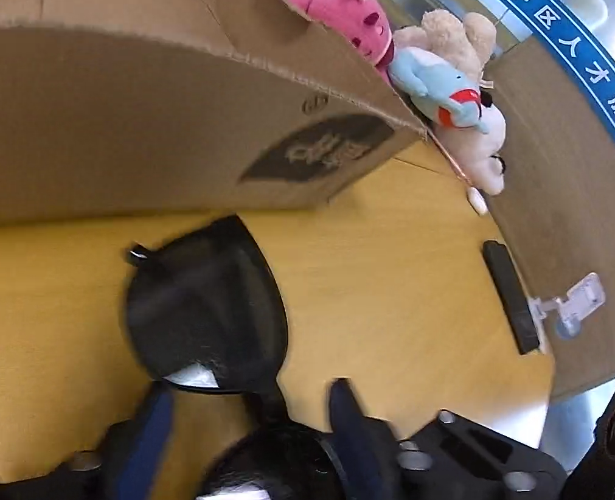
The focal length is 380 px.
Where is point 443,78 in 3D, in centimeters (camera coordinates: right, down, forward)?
(21.7, -26.7, 51.4)

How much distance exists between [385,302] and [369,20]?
402 millimetres

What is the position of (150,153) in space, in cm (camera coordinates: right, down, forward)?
(-5.0, -3.3, 11.3)

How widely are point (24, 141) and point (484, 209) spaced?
65.4cm

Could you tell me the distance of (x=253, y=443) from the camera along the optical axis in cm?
10.5

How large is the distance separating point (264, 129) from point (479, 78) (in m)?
0.708

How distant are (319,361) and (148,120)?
0.135m

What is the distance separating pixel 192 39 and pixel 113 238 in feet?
0.671

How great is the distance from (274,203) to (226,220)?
68 millimetres

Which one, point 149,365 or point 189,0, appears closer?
point 149,365

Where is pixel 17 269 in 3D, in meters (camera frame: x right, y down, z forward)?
(-0.100, 0.004, 0.101)

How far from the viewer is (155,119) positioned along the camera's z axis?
99 mm

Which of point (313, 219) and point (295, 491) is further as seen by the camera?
point (313, 219)

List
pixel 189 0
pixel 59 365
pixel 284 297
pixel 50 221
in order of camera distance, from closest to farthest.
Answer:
pixel 59 365 → pixel 50 221 → pixel 284 297 → pixel 189 0

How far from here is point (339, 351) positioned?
0.632ft

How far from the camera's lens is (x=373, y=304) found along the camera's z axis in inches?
9.30

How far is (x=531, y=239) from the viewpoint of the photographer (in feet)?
2.210

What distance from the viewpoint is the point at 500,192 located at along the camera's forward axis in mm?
661

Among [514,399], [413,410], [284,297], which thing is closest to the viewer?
[284,297]

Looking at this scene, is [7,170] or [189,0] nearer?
[7,170]

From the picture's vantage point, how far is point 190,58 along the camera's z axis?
0.272 feet

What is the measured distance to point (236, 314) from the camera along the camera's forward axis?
119 millimetres

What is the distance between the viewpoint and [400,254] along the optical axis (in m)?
0.300
